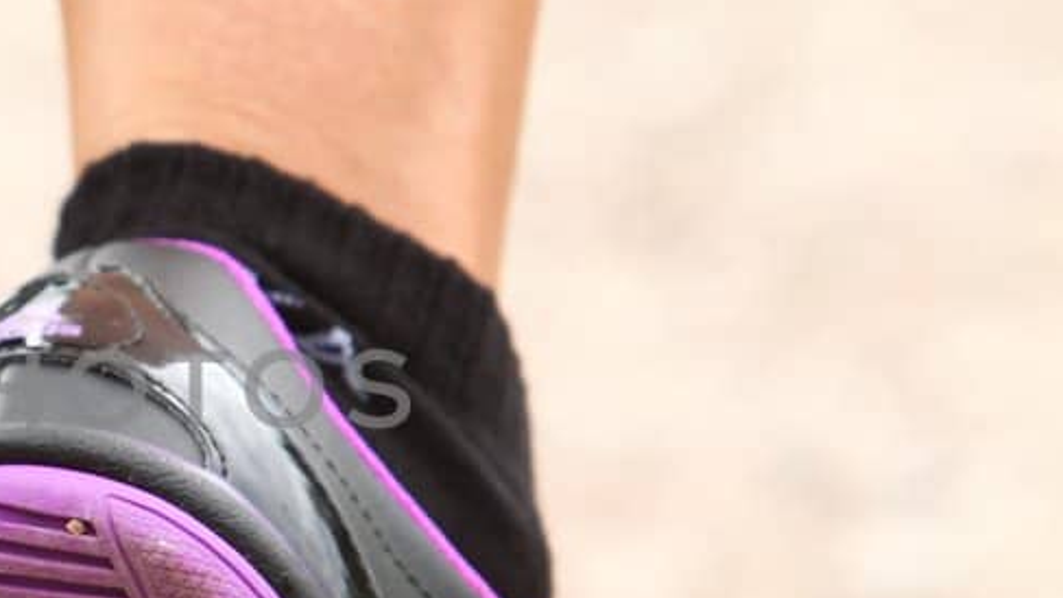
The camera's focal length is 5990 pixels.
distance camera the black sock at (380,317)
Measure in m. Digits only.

0.77

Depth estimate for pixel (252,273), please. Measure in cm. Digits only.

76

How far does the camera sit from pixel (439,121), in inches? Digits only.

31

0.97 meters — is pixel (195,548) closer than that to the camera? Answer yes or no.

yes

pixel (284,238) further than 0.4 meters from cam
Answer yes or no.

yes

